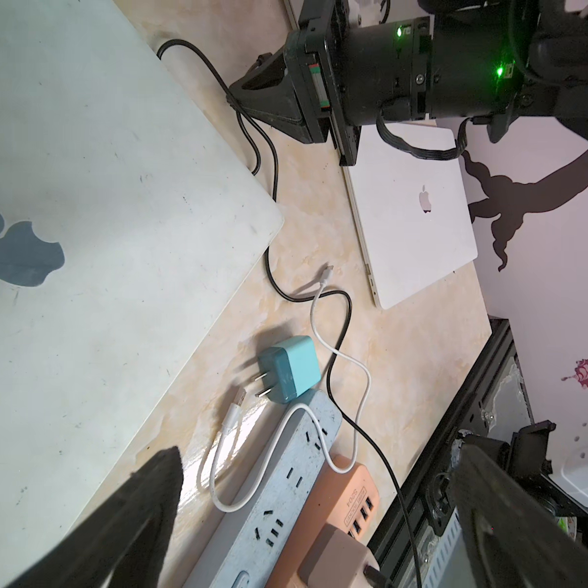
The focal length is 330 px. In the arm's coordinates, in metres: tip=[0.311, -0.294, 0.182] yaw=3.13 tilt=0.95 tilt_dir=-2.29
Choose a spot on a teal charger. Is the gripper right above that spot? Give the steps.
Teal charger: at (288, 360)
Where the gripper would land: (149, 410)
Offset right in the picture: about 0.101 m
Offset up in the picture: about 0.028 m
Picture right, in the arm's axes = (cos(yaw), sin(yaw)) = (cos(3.13), sin(3.13)) = (-1.000, 0.012)
Picture up, in the arm's axes = (-sin(yaw), cos(yaw)) = (-0.012, -1.000)
Move = offset right * picture right + offset up * picture up = 0.101 * (-1.000, 0.012) + 0.028 * (-0.012, -1.000) = (-0.101, -0.027) m
Target = tip + move = (0.311, -0.294) + (-0.101, -0.027) = (0.210, -0.321) m
Length of the move = sqrt((-0.101)^2 + (-0.027)^2) = 0.105 m
Lined up (within 0.02 m)? 0.105 >= 0.02, so no
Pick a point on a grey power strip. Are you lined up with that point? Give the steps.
Grey power strip: at (236, 562)
Where the gripper would land: (149, 410)
Offset right in the picture: about 0.060 m
Offset up in the picture: about -0.095 m
Picture right, in the arm's axes = (cos(yaw), sin(yaw)) = (cos(3.13), sin(3.13)) = (-1.000, 0.012)
Picture up, in the arm's axes = (-sin(yaw), cos(yaw)) = (-0.012, -1.000)
Move = offset right * picture right + offset up * picture up = 0.060 * (-1.000, 0.012) + (-0.095) * (-0.012, -1.000) = (-0.059, 0.096) m
Target = tip + move = (0.311, -0.294) + (-0.059, 0.096) = (0.252, -0.198) m
Length of the move = sqrt((-0.059)^2 + 0.096^2) = 0.113 m
Lined up (within 0.02 m)? 0.113 >= 0.02, so no
